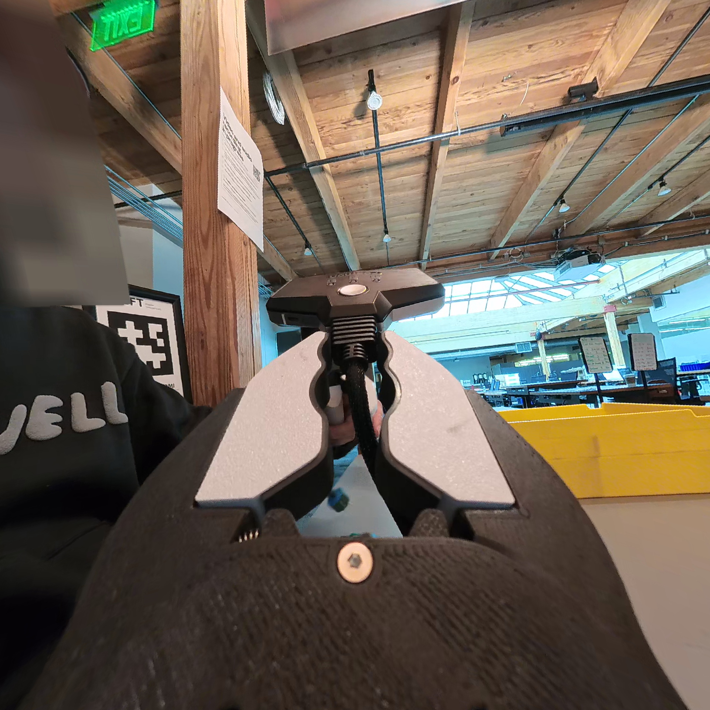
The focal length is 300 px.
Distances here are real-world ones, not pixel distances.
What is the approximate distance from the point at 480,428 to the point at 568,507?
2.4 cm

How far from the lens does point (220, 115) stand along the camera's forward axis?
94.4 cm

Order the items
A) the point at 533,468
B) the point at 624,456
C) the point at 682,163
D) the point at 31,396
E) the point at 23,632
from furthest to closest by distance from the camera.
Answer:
the point at 682,163 > the point at 624,456 > the point at 31,396 > the point at 23,632 > the point at 533,468

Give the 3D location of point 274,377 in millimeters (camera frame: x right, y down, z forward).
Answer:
(-27, 7, 98)

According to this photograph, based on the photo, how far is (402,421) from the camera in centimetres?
8.2

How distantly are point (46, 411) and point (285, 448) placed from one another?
0.34 metres

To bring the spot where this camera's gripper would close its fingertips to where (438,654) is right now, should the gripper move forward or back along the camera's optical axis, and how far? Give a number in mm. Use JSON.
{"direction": "back", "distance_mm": 104}

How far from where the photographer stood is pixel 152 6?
1520 mm

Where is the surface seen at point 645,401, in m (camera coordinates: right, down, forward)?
(2.713, 0.433, 2.782)

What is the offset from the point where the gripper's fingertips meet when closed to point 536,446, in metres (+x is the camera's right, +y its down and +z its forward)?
(0.237, 0.127, 0.244)

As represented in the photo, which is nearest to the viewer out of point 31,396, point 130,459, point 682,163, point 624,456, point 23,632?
point 23,632

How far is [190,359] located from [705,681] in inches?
39.81

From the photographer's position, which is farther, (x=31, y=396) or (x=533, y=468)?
(x=31, y=396)

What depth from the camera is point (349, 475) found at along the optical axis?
603mm

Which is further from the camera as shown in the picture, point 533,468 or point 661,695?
point 533,468

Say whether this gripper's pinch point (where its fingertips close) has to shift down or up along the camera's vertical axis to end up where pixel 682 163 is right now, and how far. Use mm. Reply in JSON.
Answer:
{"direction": "up", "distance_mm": 2409}

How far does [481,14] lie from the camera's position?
2095 millimetres

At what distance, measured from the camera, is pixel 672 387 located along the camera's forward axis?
9.177 feet

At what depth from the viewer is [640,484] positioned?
372 mm

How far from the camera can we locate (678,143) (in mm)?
3106

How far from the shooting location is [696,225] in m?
4.94

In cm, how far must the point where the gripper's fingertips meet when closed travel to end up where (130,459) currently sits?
33.8

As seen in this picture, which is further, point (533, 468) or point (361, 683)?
point (533, 468)

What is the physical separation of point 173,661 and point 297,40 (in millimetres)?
1834

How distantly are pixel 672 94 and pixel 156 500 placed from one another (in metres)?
4.00

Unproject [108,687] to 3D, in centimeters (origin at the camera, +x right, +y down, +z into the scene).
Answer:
(-3.1, 4.2, 3.8)

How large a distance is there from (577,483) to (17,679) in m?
0.53
